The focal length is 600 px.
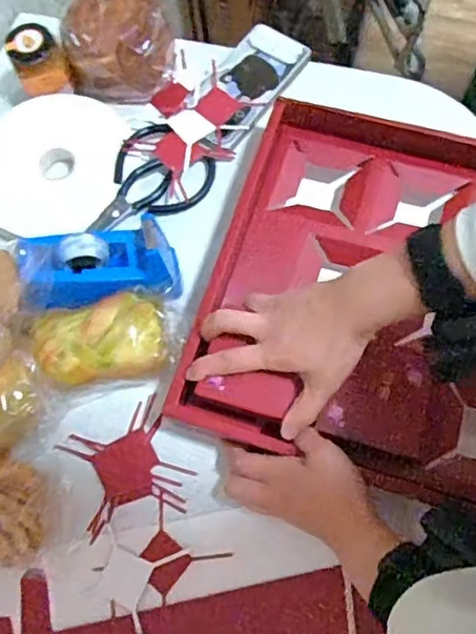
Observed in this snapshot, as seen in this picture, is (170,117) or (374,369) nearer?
(374,369)

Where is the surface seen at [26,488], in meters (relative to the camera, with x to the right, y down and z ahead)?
(-0.172, 0.140, 0.496)

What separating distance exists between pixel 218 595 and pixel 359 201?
40.4cm

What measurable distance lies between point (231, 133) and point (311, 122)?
0.093 metres

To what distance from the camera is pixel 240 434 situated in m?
0.493

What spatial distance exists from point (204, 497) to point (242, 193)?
311mm

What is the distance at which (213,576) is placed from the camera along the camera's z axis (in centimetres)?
50.1

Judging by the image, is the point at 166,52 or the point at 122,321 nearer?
the point at 122,321

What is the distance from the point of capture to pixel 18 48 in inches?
24.16

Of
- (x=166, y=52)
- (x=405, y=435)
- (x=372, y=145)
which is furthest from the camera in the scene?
(x=166, y=52)

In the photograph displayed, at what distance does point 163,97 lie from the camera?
0.652m

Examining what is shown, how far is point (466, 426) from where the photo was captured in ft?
1.711

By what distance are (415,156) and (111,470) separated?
420 millimetres

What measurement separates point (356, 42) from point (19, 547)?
4.163 ft

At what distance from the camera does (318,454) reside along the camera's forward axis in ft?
1.502

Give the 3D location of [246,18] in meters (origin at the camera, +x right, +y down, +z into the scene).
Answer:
(0.020, -0.647, 1.298)

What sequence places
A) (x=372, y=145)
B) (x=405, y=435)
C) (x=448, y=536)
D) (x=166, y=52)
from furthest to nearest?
(x=166, y=52) > (x=372, y=145) > (x=405, y=435) > (x=448, y=536)

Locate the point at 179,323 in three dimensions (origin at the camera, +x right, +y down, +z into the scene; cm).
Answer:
(-5.4, 0.6, 56.1)

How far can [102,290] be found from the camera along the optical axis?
55.1 centimetres

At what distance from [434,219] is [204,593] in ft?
1.360

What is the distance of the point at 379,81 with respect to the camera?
68.0cm

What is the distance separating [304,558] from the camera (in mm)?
503
